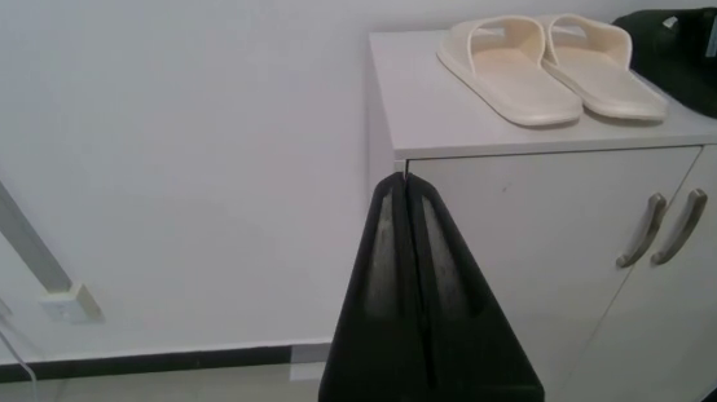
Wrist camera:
The depth at the cabinet at [527, 252] is 33 cm.
In this image, the depth of pixel [404, 71] is roughly 36 cm.
In the depth comparison of pixel [64, 291] and pixel [687, 74], the closer one is pixel [687, 74].
